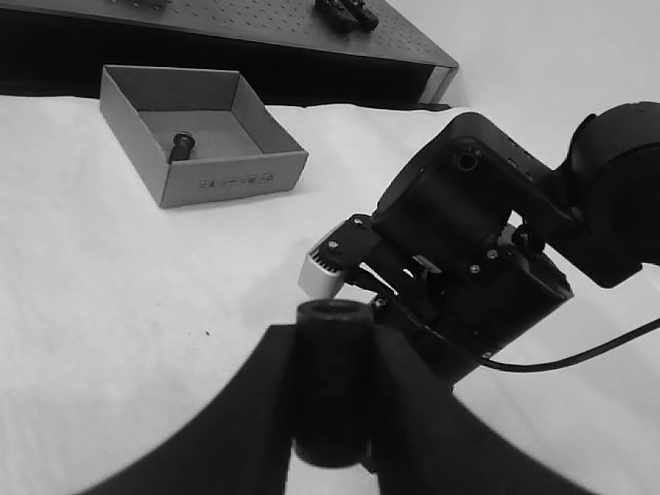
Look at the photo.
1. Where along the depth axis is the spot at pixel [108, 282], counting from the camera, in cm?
36.8 centimetres
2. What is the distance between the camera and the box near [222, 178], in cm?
46.0 centimetres
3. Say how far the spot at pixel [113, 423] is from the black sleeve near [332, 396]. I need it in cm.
24.4 centimetres
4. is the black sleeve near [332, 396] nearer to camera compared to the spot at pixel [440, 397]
No
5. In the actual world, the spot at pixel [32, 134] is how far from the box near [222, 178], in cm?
16.5 centimetres
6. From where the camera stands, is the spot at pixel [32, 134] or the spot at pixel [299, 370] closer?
The spot at pixel [299, 370]
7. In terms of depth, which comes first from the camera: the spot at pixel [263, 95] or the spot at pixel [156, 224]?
The spot at pixel [156, 224]
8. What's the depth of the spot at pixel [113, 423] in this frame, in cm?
30.0 centimetres
